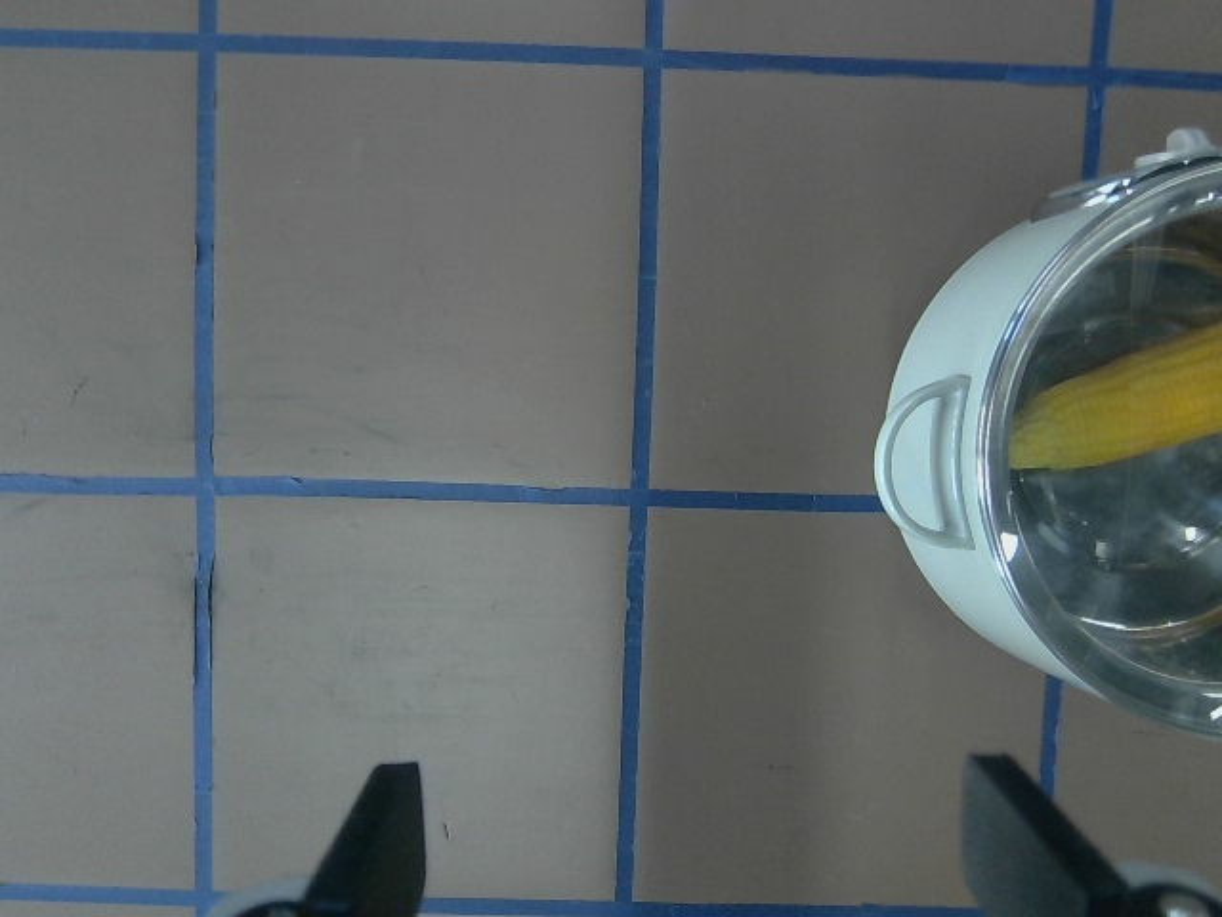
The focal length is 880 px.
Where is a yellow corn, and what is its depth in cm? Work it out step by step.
Pixel: (1152, 400)
Edges: (1107, 364), (1133, 454)
Size in the image = sqrt((1133 - 1107)^2 + (454 - 364)^2) = 94 px
Real size: about 4.3 cm
Depth = focal length * real size / size in the image = 880 * 4.3 / 94 = 40.3 cm
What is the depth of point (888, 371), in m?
0.490
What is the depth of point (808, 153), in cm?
48.1
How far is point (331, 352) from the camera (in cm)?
48.5
